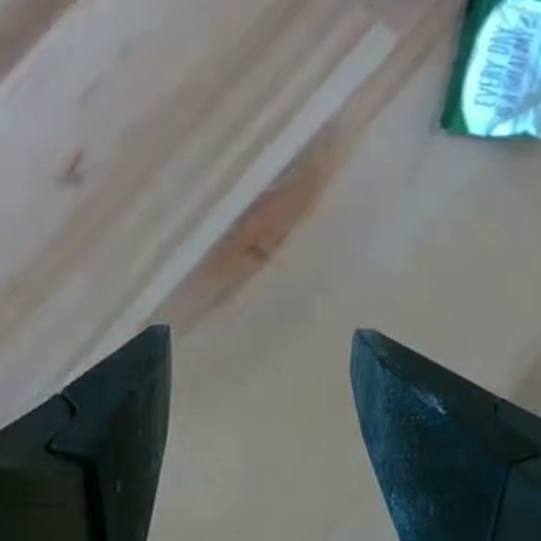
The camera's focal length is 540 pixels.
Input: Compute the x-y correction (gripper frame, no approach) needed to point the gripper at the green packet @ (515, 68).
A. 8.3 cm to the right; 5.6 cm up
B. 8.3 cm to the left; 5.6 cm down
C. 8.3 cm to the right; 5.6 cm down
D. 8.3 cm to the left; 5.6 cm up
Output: A.
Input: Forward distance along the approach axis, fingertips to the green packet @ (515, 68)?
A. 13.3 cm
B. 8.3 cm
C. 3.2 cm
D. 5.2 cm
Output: B.
